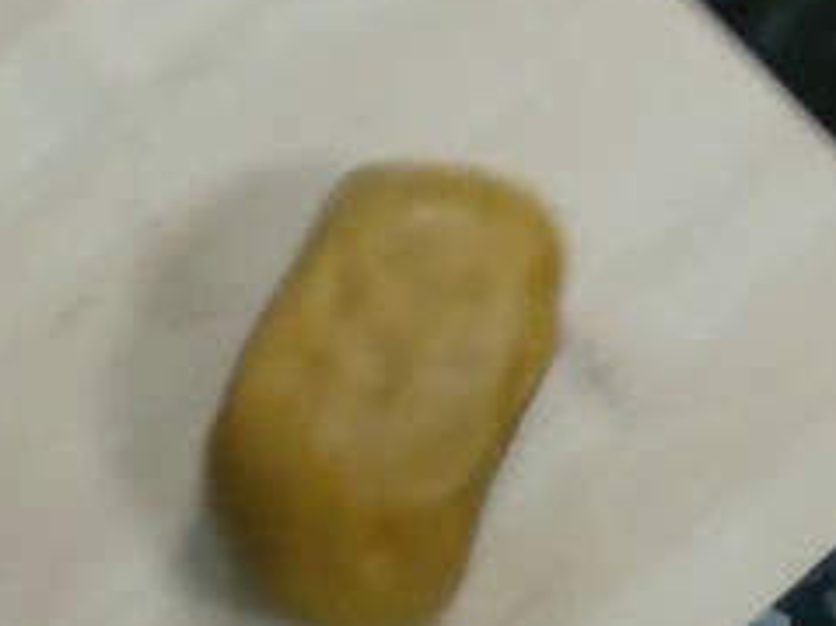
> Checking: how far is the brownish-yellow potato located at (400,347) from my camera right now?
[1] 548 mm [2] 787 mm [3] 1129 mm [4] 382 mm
4
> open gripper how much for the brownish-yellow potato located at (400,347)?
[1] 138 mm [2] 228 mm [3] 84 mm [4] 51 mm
4
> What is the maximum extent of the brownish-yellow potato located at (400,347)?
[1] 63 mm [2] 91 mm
2
